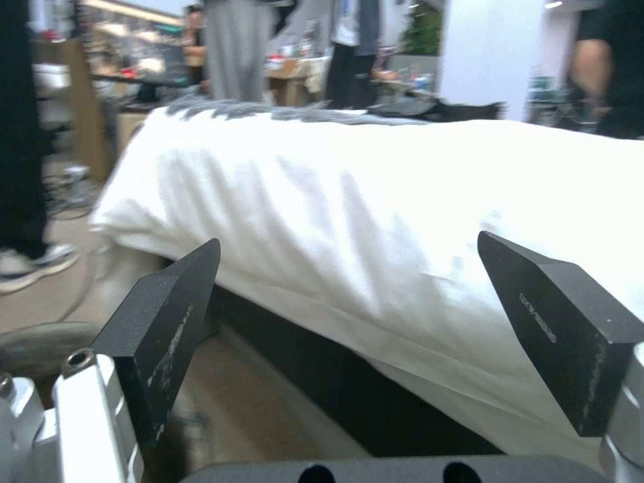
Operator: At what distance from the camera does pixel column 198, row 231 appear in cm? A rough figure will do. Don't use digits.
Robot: Fifty-four centimetres
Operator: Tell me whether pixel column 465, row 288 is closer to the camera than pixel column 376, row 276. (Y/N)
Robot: Y
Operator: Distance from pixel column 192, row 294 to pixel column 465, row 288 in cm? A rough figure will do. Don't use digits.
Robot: Twenty-two centimetres
